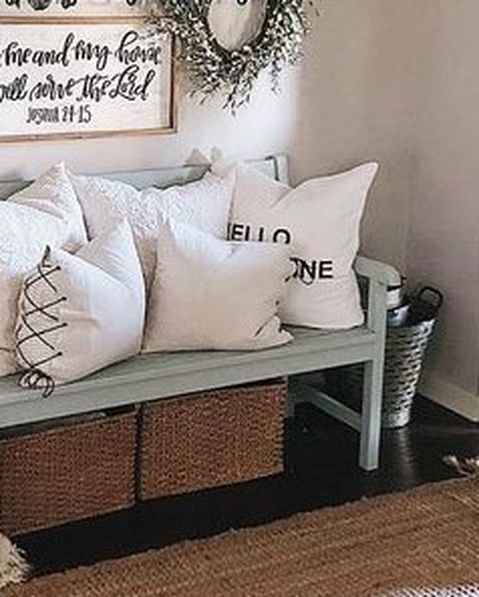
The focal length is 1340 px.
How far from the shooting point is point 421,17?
4.33 metres

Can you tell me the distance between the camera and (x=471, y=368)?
4298mm

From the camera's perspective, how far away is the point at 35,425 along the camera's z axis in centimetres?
345

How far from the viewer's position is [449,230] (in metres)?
4.33

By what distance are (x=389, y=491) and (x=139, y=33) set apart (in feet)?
4.79

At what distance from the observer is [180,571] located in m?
3.19

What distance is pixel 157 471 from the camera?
3581 millimetres

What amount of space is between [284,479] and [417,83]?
142cm

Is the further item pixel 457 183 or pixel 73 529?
pixel 457 183

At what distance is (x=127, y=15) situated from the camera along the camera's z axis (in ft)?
12.4

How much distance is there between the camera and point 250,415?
370 cm

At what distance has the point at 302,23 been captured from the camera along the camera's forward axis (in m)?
4.01

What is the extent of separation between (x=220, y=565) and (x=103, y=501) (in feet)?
1.34

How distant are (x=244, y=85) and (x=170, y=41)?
269mm

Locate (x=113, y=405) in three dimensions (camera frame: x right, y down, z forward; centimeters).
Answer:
(-32, 27, 336)

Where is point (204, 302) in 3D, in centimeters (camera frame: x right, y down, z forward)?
(-9, 1, 353)

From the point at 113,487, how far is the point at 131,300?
50cm

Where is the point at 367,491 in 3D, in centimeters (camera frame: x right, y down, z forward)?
(35, 53, 371)

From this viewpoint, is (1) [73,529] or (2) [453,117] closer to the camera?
(1) [73,529]

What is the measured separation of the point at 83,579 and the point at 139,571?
0.14m
